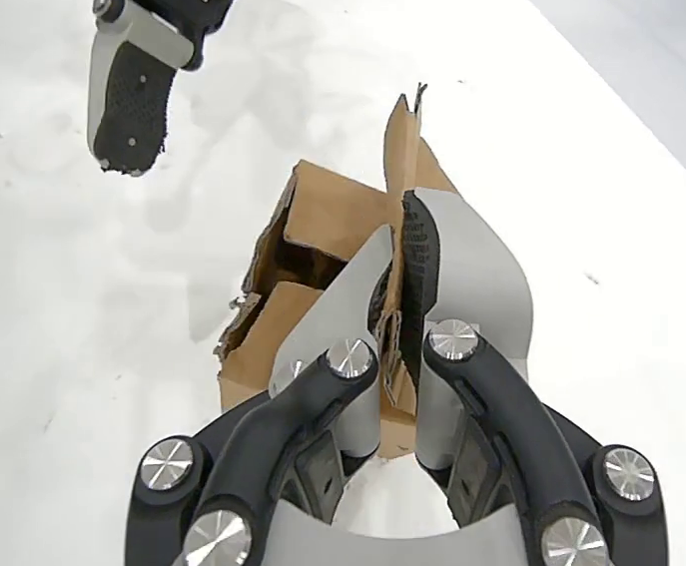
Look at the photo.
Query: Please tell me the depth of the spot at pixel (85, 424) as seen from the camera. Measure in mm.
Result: About 223 mm.
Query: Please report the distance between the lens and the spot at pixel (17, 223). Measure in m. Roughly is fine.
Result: 0.26 m from the camera.
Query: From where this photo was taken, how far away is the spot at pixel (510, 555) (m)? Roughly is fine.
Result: Maybe 0.06 m.
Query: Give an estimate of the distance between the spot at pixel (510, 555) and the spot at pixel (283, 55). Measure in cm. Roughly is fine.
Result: Estimated: 34 cm.
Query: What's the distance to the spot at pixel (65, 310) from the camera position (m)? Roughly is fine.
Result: 0.24 m from the camera.
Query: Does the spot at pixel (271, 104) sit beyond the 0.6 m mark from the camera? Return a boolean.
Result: false
